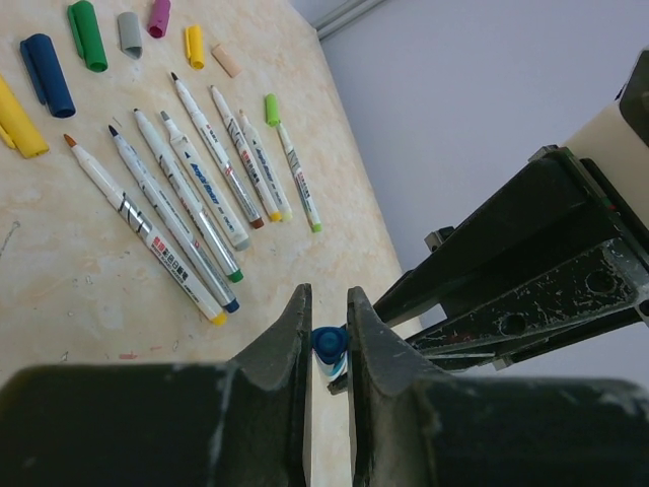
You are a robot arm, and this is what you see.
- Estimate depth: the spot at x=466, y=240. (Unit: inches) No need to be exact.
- Measured from the camera, the spot at x=466, y=240 is 6 inches away.
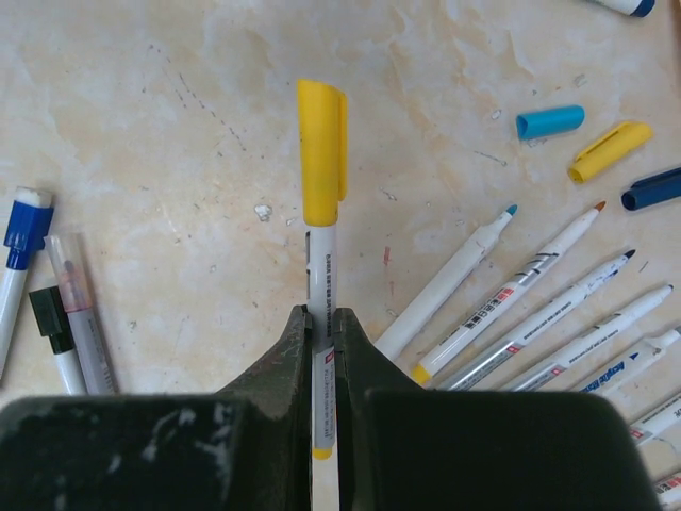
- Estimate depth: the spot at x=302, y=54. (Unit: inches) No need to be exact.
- Measured from the camera, the spot at x=302, y=54 is 8 inches away.
